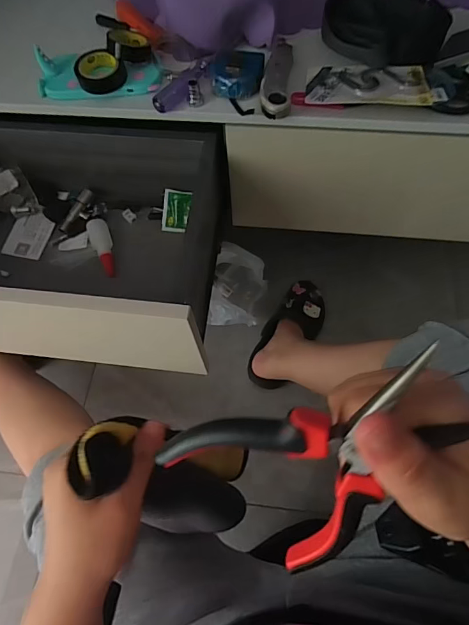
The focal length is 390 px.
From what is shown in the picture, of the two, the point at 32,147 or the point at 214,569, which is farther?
the point at 32,147

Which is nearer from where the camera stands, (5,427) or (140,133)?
(140,133)

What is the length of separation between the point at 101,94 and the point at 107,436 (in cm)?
47.3

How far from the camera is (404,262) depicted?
2.959ft

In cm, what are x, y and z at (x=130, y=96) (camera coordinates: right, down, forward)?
(-14.1, -29.0, 52.8)

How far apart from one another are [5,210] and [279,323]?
0.543 metres

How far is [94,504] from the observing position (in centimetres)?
23.5

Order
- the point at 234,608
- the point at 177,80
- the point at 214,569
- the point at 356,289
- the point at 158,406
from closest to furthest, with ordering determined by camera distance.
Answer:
the point at 234,608 < the point at 214,569 < the point at 177,80 < the point at 158,406 < the point at 356,289

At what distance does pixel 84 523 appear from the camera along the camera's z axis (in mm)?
235

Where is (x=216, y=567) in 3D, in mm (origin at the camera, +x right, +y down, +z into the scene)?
(-20, 290, 446)

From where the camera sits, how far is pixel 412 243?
2.919 ft

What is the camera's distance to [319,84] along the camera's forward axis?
508 mm

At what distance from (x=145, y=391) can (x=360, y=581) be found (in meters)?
0.566

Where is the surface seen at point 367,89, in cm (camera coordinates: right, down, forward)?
(16.8, -28.2, 49.5)

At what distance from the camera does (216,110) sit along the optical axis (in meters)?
0.516

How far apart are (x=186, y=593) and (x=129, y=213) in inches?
22.08

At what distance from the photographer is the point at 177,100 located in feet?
1.676

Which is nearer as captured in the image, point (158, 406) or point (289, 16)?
point (289, 16)

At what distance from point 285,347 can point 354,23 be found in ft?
1.672

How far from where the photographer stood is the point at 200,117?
0.519 m

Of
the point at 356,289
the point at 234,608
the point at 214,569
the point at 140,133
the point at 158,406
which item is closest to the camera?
the point at 234,608

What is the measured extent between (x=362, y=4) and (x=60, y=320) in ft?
2.231

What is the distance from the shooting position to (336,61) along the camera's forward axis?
53.7cm
